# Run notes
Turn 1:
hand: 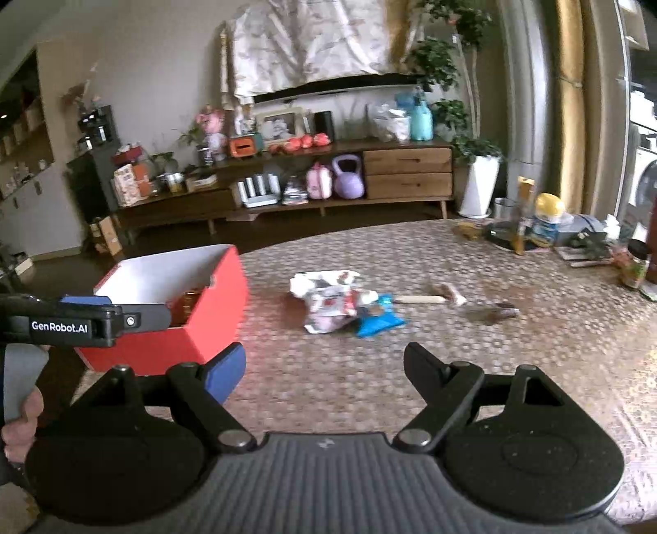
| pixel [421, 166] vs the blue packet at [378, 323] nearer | The blue packet at [378, 323] |
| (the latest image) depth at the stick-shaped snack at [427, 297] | 47 cm |
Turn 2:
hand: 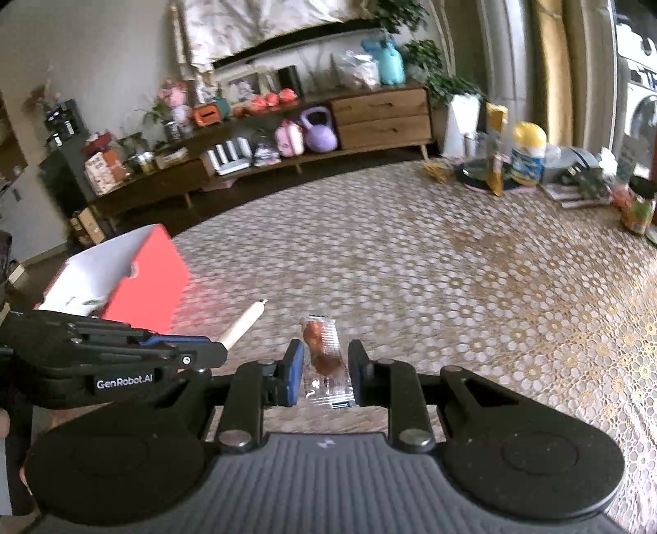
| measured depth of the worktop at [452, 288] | 35 cm |
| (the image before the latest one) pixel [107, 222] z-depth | 207 cm |
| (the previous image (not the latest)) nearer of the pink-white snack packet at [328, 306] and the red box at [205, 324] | The red box |
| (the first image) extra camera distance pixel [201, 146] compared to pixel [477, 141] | 34 cm |
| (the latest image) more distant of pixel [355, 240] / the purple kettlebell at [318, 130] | The purple kettlebell at [318, 130] |
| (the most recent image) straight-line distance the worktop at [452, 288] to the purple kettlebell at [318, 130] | 148 cm |
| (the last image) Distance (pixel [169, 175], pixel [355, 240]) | 182 cm |
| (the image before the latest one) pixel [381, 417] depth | 32 cm |
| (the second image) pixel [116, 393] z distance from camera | 12 cm |
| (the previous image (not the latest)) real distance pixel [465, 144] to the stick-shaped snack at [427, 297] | 143 cm |
